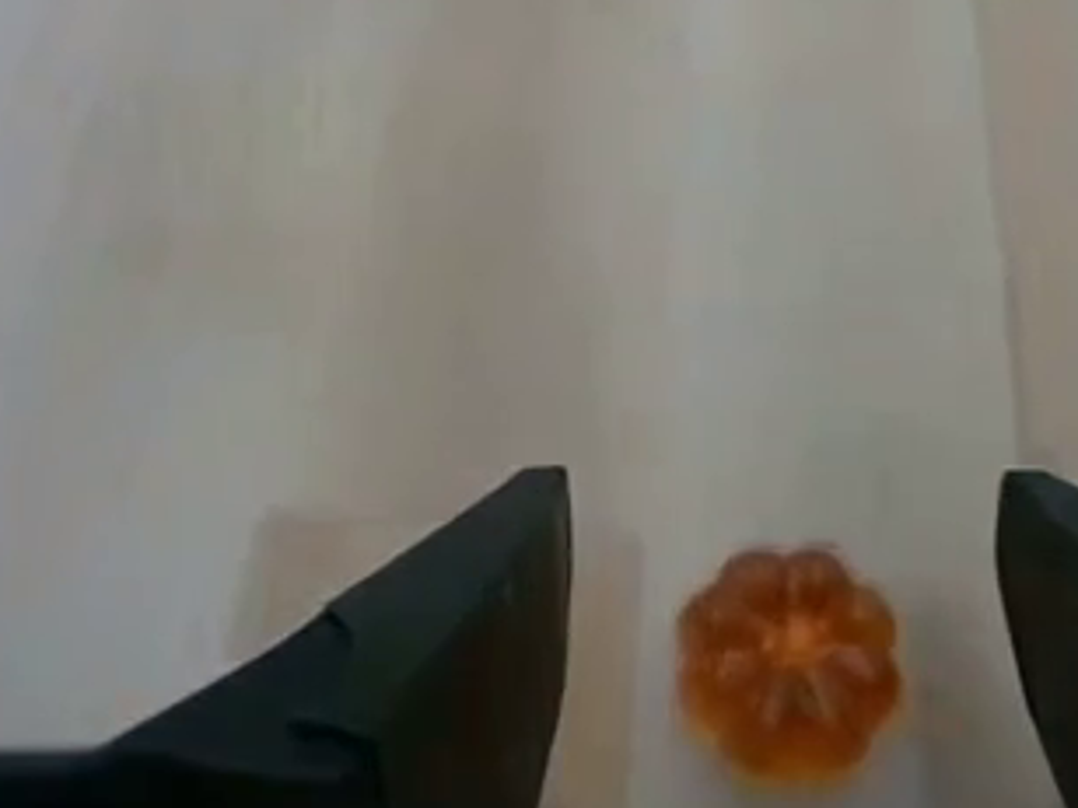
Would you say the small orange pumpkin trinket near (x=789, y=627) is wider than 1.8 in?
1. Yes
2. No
2.
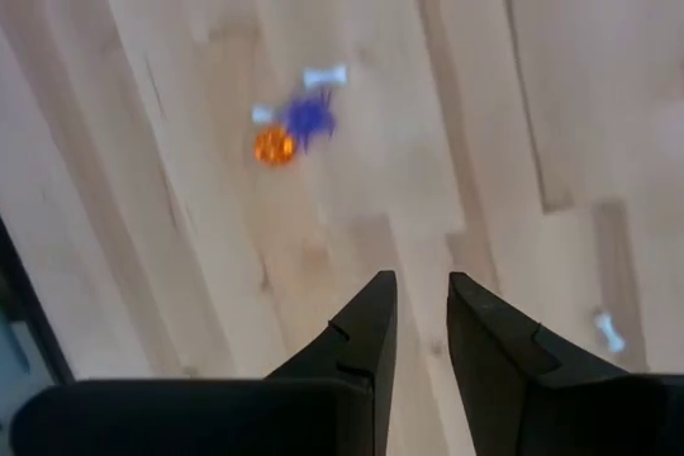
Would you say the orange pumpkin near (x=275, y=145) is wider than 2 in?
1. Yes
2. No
2.
